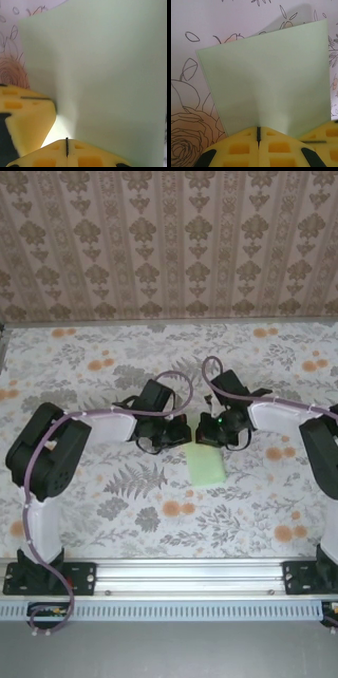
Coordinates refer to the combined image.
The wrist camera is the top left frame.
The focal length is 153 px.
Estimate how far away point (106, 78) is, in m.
0.081
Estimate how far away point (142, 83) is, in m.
0.073
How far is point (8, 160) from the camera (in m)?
0.080
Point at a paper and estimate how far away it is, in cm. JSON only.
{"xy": [107, 73], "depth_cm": 8.0}
